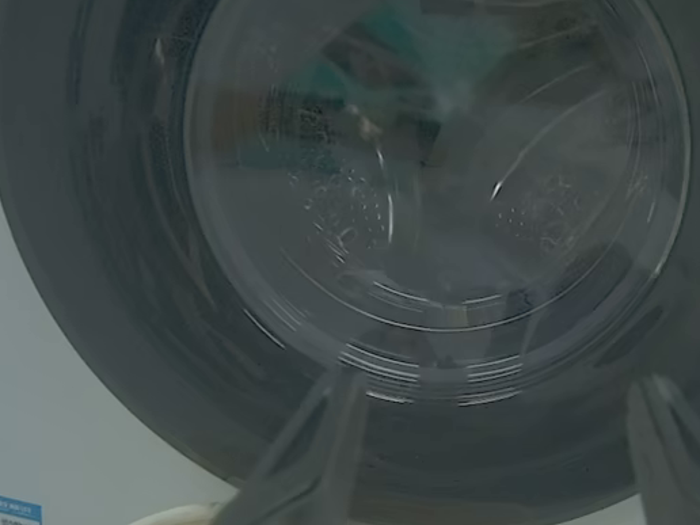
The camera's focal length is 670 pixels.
How far off is the spot at pixel (261, 278) from the spot at pixel (151, 493) (centimeters)?
20.0

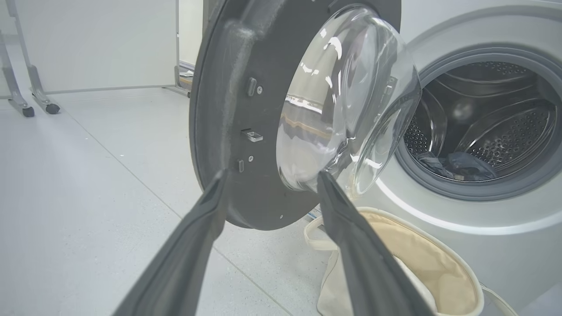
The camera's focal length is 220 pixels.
How far off is the spot at pixel (145, 48) from the spot at pixel (247, 109) (centimeters)?
193.5

